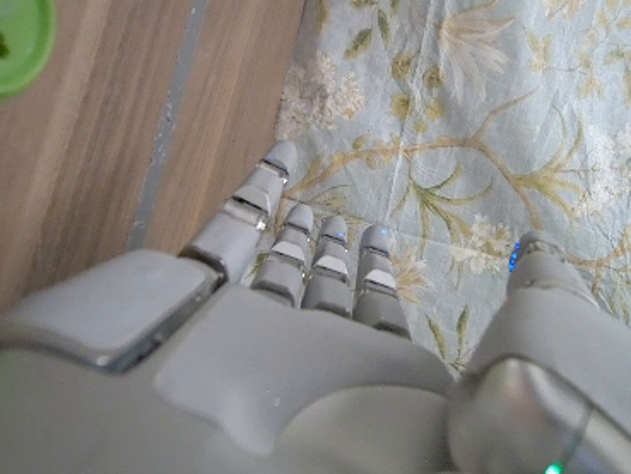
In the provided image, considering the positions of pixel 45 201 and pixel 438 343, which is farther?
pixel 438 343

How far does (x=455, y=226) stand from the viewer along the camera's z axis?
0.493 metres

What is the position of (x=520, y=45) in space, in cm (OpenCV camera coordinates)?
(26.7, -23.0, 45.7)

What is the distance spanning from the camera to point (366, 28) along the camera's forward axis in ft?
1.602

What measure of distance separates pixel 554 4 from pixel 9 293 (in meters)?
0.601

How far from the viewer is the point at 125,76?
7.69 inches

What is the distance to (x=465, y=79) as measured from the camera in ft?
1.547

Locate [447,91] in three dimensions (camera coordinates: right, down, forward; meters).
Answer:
(0.176, -0.178, 0.479)

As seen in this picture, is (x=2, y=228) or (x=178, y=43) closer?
(x=2, y=228)

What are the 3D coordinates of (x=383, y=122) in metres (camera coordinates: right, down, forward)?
(0.093, -0.141, 0.492)

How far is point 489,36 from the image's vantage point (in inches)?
18.14

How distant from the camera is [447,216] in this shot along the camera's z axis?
0.493 m

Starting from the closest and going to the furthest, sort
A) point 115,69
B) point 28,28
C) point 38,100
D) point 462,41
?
point 28,28, point 38,100, point 115,69, point 462,41

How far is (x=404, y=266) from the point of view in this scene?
498 mm

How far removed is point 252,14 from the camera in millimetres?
339

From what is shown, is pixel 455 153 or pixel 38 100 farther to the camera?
pixel 455 153

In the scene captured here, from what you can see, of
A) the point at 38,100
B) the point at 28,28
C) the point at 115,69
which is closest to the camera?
the point at 28,28

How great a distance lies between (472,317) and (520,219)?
0.452 ft

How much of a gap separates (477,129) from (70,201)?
0.452 metres

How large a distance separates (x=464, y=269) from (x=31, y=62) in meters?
0.485

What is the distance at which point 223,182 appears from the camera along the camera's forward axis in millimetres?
373

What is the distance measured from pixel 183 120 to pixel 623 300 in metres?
0.570

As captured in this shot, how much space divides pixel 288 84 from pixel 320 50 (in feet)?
0.195
